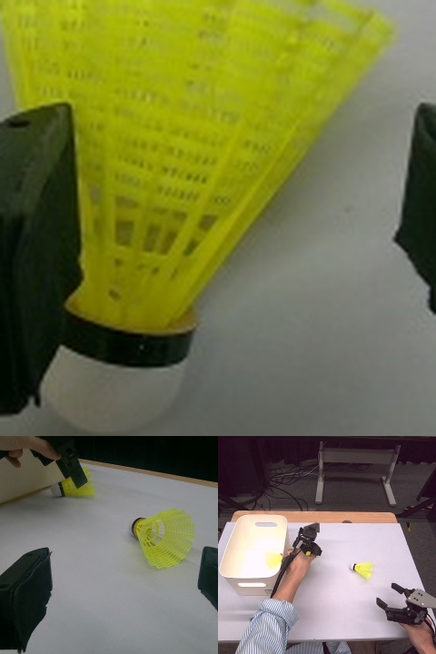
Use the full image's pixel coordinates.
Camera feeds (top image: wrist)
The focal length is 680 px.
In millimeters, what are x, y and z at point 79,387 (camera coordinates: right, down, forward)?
(-23, 28, 111)

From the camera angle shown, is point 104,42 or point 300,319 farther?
point 300,319

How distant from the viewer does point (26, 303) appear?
0.08 meters

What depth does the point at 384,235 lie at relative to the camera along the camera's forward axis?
13.4 centimetres

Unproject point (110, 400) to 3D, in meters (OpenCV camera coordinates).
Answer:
(-0.018, 0.030, 0.113)

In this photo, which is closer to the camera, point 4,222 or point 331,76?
point 4,222

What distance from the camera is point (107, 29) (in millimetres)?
95

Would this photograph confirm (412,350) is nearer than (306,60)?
No

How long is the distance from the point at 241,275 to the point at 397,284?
0.100 ft

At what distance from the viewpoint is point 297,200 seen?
5.29 inches

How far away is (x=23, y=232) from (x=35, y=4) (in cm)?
4.1

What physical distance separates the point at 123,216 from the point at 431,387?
74 mm

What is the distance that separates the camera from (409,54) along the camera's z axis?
5.18 inches

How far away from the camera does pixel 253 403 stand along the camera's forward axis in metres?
0.14

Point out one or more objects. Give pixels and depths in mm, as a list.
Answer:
- yellow shuttlecock (185,138): 98 mm

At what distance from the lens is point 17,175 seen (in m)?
0.08

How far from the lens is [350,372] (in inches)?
5.37

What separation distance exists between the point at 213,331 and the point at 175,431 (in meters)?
0.02
